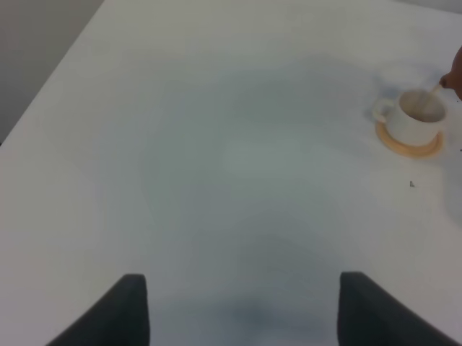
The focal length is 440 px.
width check, the small white cylindrical teacup vs 10 centimetres: is it wider
Return a boolean.
false
Camera-to-round orange coaster range? (Unit: cm) Write numbers in words.
forty-eight centimetres
